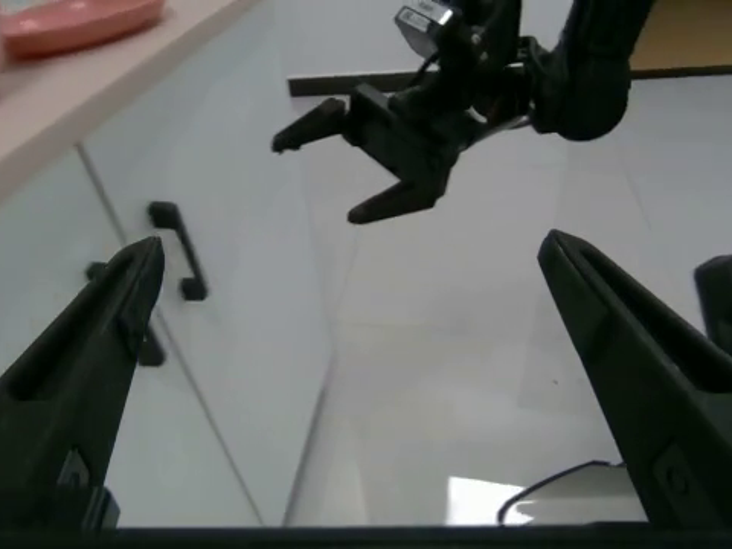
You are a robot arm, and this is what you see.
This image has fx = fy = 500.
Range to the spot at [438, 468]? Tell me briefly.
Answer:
93.2 centimetres or so.
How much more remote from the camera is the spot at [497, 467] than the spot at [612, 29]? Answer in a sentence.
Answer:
The spot at [497, 467] is farther by 51.9 centimetres.
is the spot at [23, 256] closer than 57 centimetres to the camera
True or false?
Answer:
True
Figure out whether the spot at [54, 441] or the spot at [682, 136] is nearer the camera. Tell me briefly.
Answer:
The spot at [54, 441].
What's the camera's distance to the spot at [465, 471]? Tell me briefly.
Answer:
Maybe 92.7 centimetres.
